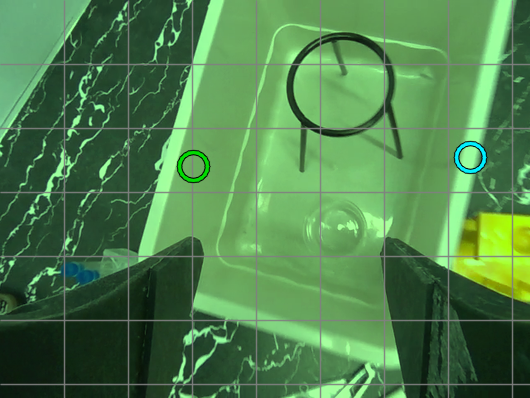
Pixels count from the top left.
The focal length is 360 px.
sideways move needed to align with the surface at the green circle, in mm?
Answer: 82 millimeters left
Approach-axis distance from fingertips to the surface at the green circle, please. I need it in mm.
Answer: around 123 millimeters
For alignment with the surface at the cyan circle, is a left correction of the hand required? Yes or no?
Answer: no
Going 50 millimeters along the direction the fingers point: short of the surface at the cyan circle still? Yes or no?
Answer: yes
